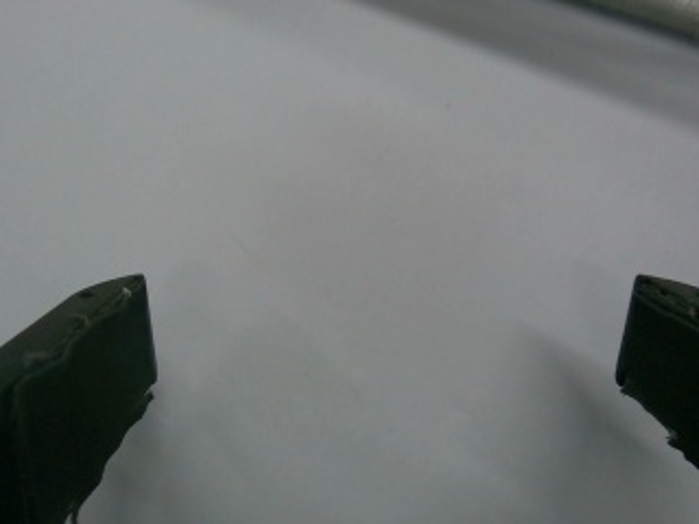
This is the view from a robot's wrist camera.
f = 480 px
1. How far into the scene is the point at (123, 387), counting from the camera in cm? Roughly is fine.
8
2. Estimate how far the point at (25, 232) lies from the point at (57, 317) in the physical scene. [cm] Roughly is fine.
8
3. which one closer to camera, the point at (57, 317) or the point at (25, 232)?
point at (57, 317)
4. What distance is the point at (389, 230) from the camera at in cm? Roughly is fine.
13
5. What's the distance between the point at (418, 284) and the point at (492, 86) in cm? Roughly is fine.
8
